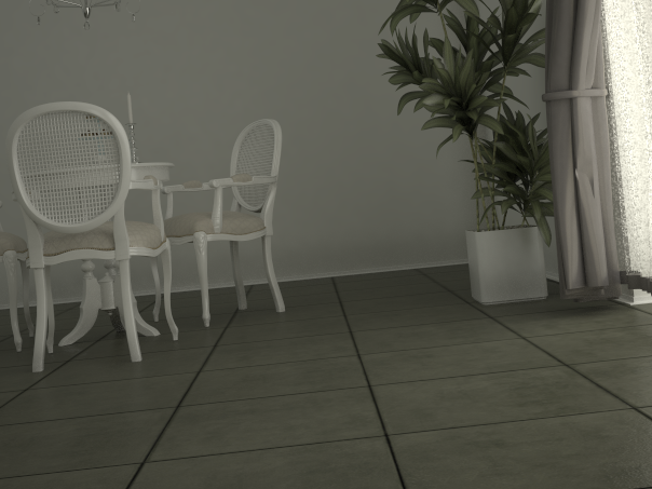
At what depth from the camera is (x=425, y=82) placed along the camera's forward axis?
4.69 metres

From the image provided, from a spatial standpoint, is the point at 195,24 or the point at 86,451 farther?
the point at 195,24

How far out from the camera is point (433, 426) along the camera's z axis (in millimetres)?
2399

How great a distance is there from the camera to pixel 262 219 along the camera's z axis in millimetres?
5159

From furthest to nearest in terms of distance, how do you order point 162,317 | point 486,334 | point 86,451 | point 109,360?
point 162,317
point 109,360
point 486,334
point 86,451

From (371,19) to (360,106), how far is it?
661 millimetres

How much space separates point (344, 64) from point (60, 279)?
103 inches

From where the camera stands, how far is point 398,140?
23.3ft

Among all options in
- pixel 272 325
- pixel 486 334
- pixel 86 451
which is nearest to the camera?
pixel 86 451

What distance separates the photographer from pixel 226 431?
8.49ft

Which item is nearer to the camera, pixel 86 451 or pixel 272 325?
pixel 86 451

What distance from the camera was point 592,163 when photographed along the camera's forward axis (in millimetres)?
3936

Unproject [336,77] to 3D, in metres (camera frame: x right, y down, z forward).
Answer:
(0.08, -1.25, 7.07)

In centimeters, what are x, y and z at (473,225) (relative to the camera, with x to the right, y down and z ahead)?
(111, -15, 715)

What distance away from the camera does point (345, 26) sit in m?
7.05

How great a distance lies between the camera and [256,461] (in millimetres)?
2257

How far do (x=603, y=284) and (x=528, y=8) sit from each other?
135 centimetres

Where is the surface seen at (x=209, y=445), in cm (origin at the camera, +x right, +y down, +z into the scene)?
(-29, 50, 245)

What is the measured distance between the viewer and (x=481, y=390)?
2.76 metres

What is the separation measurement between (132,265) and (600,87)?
4.14 metres

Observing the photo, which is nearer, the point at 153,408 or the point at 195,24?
the point at 153,408

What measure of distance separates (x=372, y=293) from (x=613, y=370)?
9.57ft

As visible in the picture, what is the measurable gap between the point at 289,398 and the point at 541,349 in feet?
3.08
